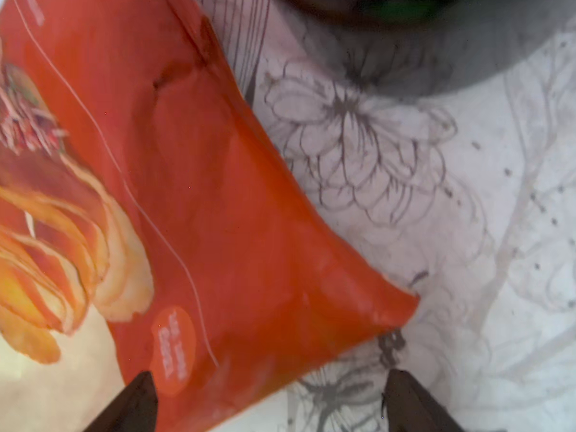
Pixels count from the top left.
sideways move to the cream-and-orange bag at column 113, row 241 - Left by 6.0 cm
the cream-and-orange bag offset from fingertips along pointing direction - 3.9 cm
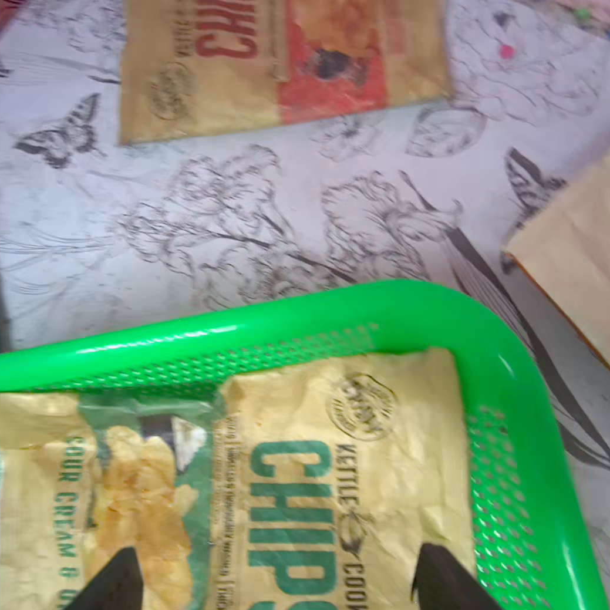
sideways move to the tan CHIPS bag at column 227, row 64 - Left by 4.9 cm
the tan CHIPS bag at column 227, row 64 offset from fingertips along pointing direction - 33.7 cm
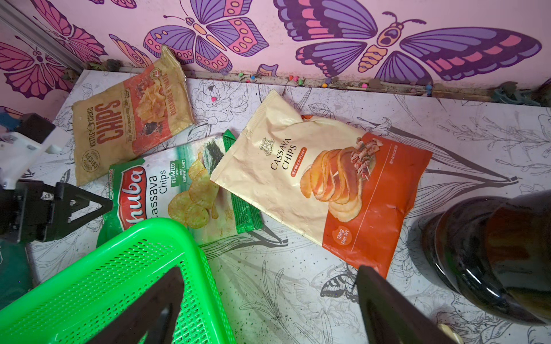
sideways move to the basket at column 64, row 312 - Left by 31.3 cm
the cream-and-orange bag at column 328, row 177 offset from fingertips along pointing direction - 20.7 cm
